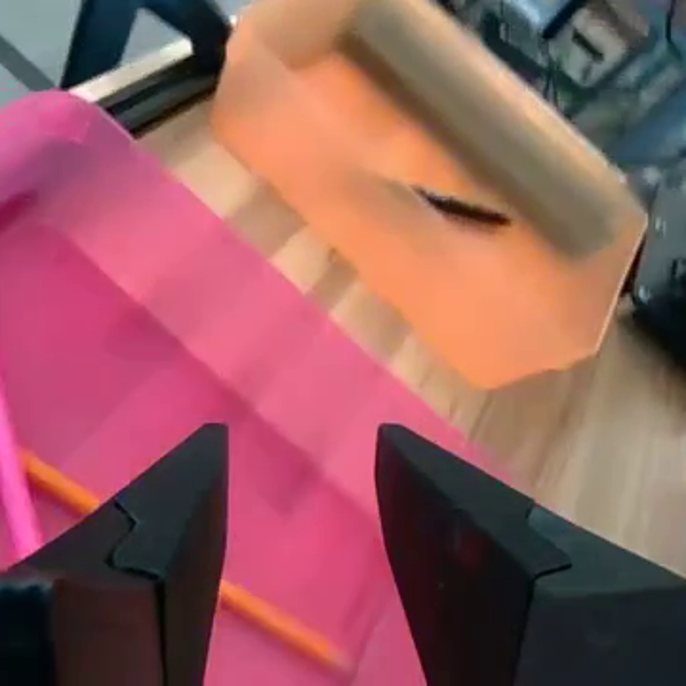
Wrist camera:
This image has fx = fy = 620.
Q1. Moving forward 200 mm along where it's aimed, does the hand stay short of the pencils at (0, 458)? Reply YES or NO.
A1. NO.

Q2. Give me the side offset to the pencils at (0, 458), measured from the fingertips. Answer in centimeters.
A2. Left 10.2 cm.

